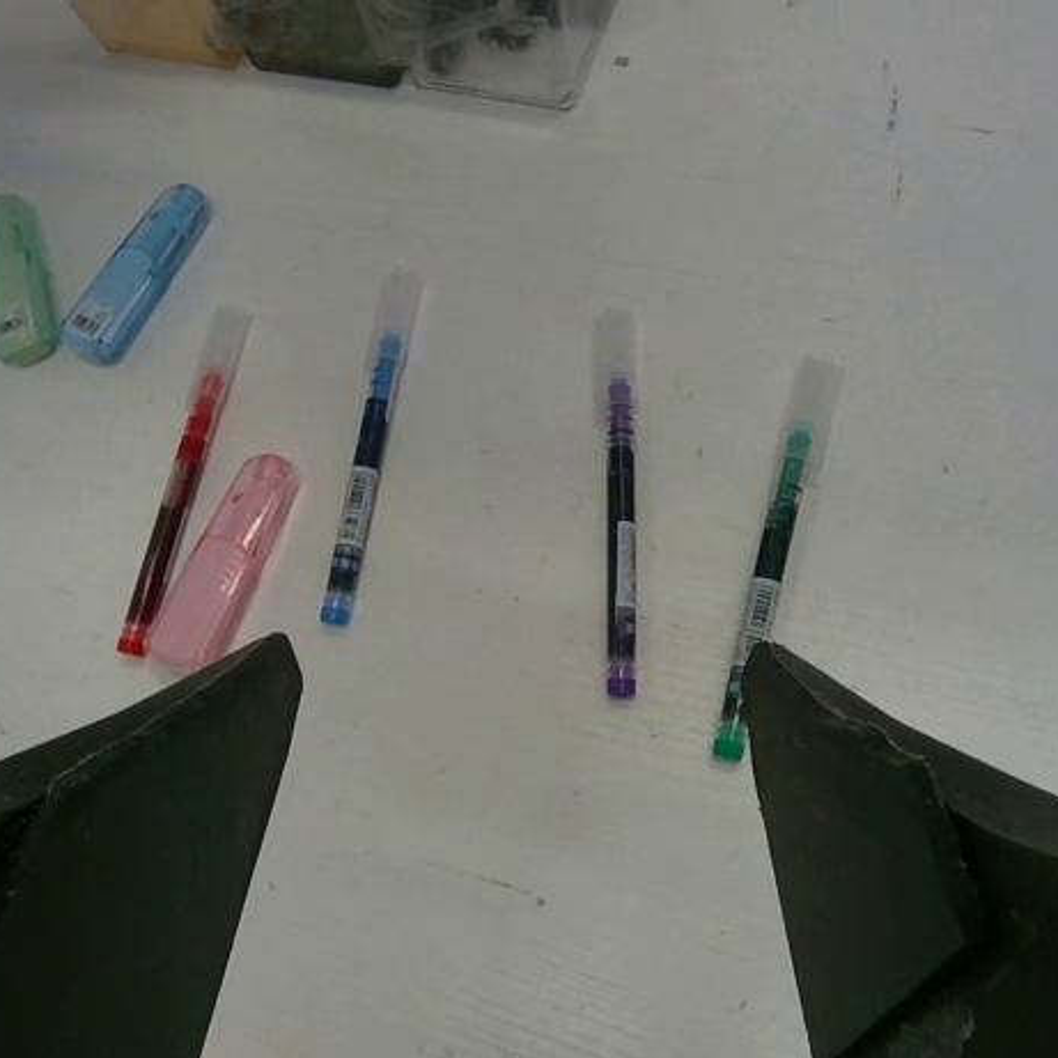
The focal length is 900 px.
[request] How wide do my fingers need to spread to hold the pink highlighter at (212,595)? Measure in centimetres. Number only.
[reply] 2.5
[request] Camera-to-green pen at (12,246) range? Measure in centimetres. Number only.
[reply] 38.2
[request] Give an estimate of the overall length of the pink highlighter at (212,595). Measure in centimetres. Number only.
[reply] 8.5
